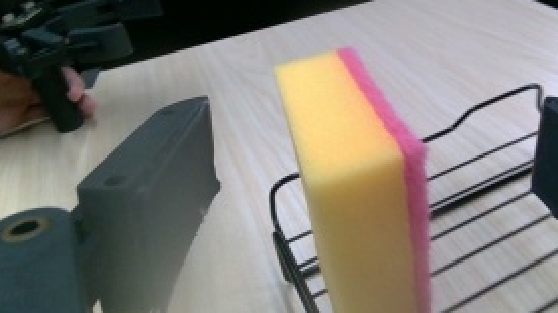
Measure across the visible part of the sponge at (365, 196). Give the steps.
Real size ~ 3.0 cm
Endpoints: (309, 210), (425, 183)
Size in pixels = sqrt((425 - 309)**2 + (210 - 183)**2) = 119 px
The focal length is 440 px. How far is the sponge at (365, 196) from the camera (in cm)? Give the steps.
Depth = focal length * real size / size in pixels = 440 * 3.0 / 119 = 11.1 cm
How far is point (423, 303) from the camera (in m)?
0.129
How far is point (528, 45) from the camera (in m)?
0.444
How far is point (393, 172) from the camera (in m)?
0.109
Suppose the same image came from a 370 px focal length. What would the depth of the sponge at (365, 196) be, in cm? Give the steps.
Depth = focal length * real size / size in pixels = 370 * 3.0 / 119 = 9.3 cm
